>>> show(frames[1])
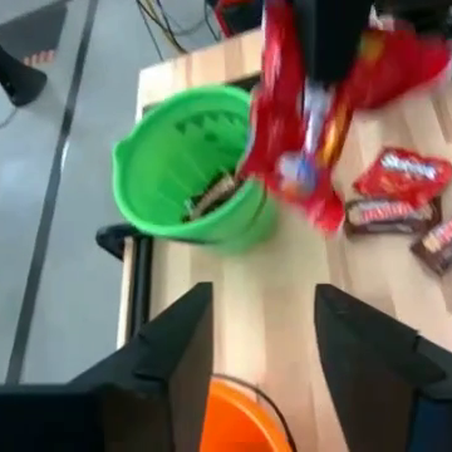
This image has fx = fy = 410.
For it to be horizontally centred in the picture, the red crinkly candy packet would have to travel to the left.
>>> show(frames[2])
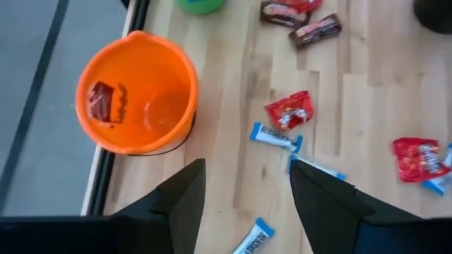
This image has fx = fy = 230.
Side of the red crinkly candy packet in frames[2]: right.
